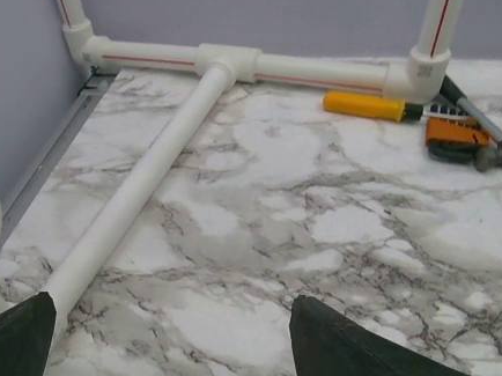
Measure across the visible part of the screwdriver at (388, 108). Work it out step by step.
Actual size ≈ 12.3 cm
Endpoints: (323, 100), (464, 118)
Apparent size = √((464 - 323)² + (118 - 100)²) = 142 px
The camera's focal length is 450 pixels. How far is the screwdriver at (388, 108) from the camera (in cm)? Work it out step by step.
Distance = focal length · actual size / apparent size = 450 · 12.3 / 142 = 39.0 cm
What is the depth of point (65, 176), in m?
0.416
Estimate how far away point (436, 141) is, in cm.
38.1
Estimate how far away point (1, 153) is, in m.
0.437
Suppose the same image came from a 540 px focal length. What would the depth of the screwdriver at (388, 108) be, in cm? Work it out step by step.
Distance = focal length · actual size / apparent size = 540 · 12.3 / 142 = 46.8 cm
